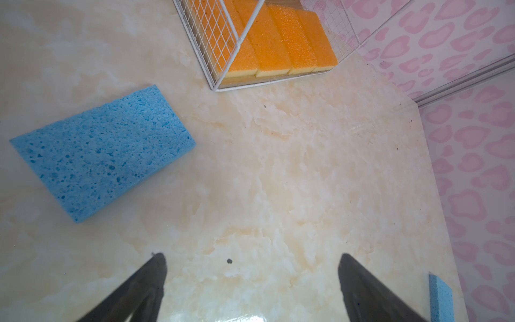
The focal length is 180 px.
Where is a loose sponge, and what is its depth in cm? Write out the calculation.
Position in the image: (102, 150)
Edge pixels: (83, 112), (132, 187)
Apparent span = √((132 − 83)² + (187 − 112)²) = 90 px
Physical span ≈ 7.7 cm
Distance from the camera = focal length × physical span / apparent span = 180 × 7.7 / 90 = 15.4 cm
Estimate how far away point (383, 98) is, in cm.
54.7
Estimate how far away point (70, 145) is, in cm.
15.3
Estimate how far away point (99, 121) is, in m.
0.167
